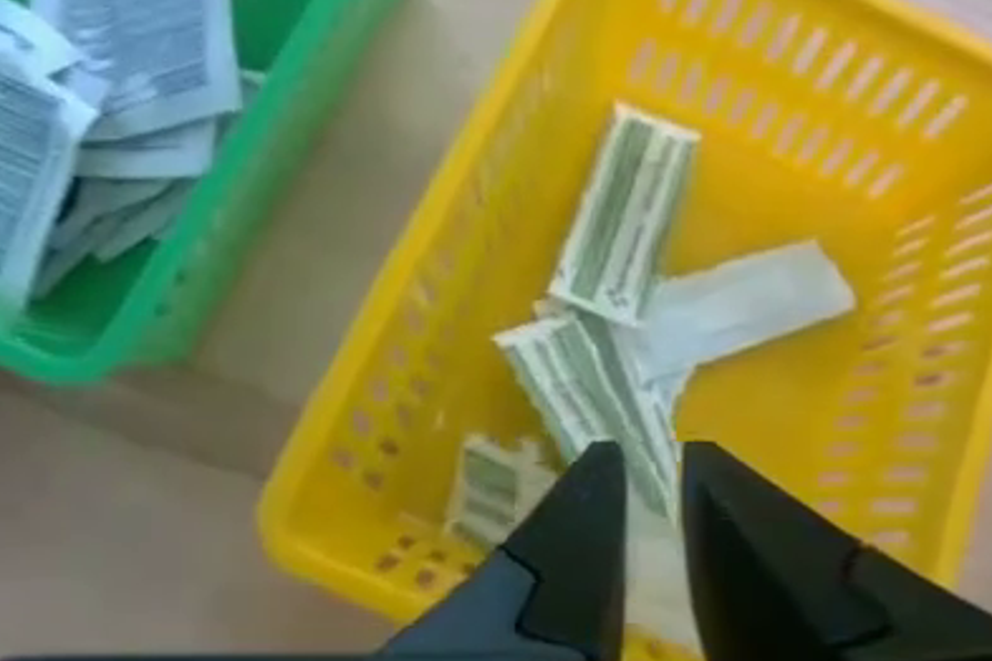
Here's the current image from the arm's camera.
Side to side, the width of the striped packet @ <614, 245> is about 2 cm.
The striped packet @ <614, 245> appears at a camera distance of 20 cm.
